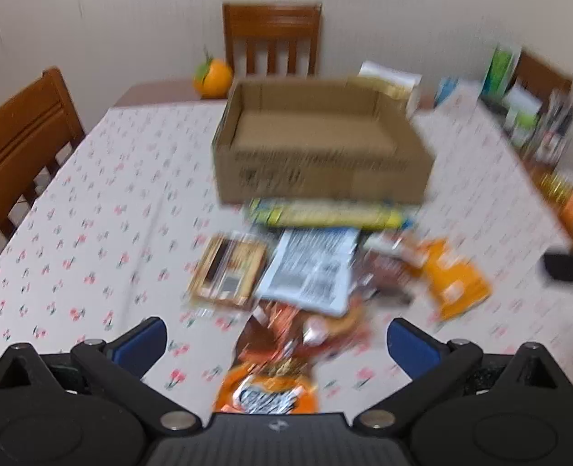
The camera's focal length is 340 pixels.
**What's the camera depth reading for the orange bag located at 268,394? Reply in plain English.**
The depth is 0.231m.

**Determine whether point 258,402 is positioned at a distance of less than 0.09m from the camera.**
No.

**Now determine: the orange packet located at 454,276 or point 133,41, which is farther from the camera? Reply in plain English.**
Point 133,41 is further away.

**If I'm looking through this camera, how far away is point 106,167? Reply in plain English.**
I'd estimate 0.464m.

**Need to know the nearer one: point 420,257 or point 21,42. Reply in plain English.**
Point 420,257 is closer.

**Estimate, in the real 3D scene, the distance from point 21,42 to the orange bag located at 268,394. Reply in plain English.**
Best guess: 1.882m.

**Out of point 491,259 and point 85,110, which one is the farther away? Reply in plain English.**
Point 85,110 is farther.

**Please estimate how far the orange packet located at 454,276 lies from point 420,257. Reply in plain English.**
It's about 0.040m.

